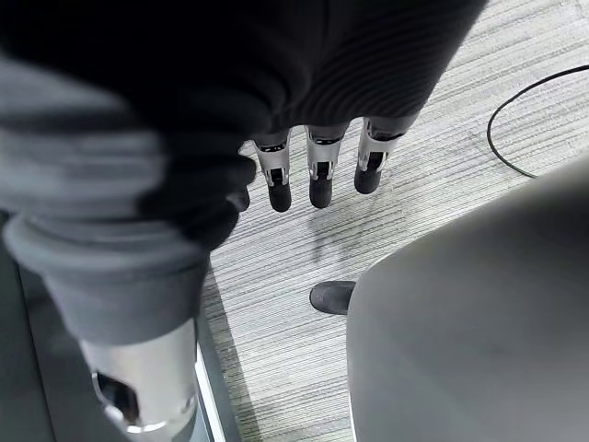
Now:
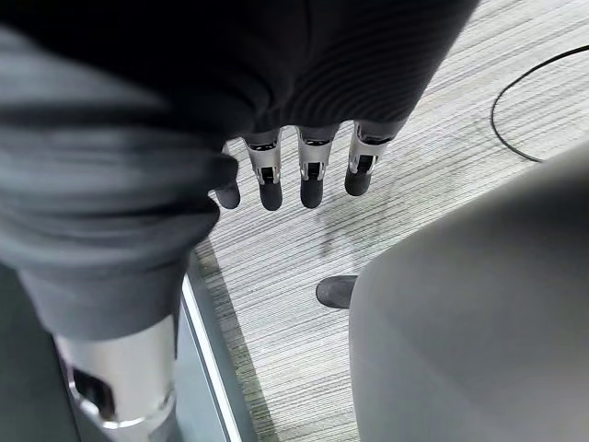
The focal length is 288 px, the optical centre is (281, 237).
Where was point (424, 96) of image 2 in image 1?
[426, 104]
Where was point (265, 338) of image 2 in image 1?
[255, 341]
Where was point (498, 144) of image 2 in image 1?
[494, 158]
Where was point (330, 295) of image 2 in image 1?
[325, 300]
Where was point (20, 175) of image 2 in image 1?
moved
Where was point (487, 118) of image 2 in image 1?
[485, 132]
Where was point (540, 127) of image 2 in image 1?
[536, 143]
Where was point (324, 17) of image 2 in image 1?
on the gripper
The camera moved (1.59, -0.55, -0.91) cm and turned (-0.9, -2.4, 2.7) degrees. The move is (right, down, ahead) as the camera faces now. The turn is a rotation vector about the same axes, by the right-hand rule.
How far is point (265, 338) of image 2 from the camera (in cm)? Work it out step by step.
Same point in image 1: (255, 341)
Lens distortion: small
Corrected for the turn = (255, 341) rotated by (0.9, 2.4, -2.7) degrees = (272, 336)
Disparity in x = 272 - 265 = 7 px, too small to triangulate
Depth by eye ≈ 63.1 cm
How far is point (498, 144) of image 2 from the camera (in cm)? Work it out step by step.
Same point in image 1: (494, 158)
Lens distortion: small
Corrected for the turn = (494, 158) rotated by (0.9, 2.4, -2.7) degrees = (510, 140)
Disparity in x = 510 - 498 = 12 px
Pixels from centre = 510 - 281 = 229 px
Depth = (focal length · move right - pixels from centre · move ahead) / disparity = (288 · 1.59 - 229 · (-0.91)) / 12 = (457.92 - (-208.39)) / 12 = 666.31 / 12 = 55.5 cm
